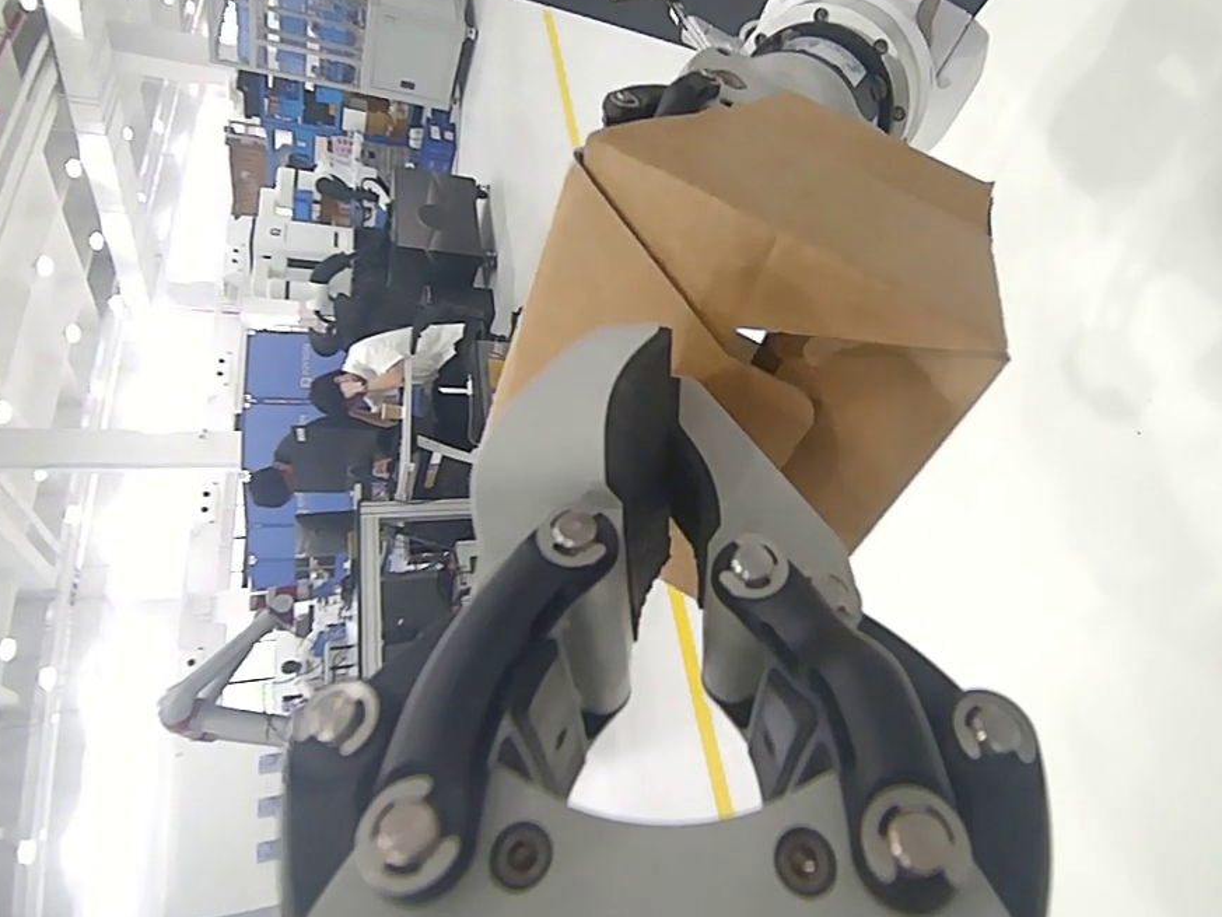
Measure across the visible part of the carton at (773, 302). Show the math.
Physical size ≈ 9.2 cm
Edge pixels: (552, 220), (990, 384)
Size in the image = √((990 - 552)² + (384 - 220)²) = 468 px
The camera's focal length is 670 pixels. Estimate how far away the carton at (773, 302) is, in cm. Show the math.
Depth = focal length · physical size / size in the image = 670 · 9.2 / 468 = 13.2 cm
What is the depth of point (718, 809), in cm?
200.2
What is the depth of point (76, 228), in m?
6.021
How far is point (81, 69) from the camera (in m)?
5.662
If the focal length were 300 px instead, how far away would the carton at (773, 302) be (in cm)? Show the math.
Depth = focal length · physical size / size in the image = 300 · 9.2 / 468 = 5.9 cm
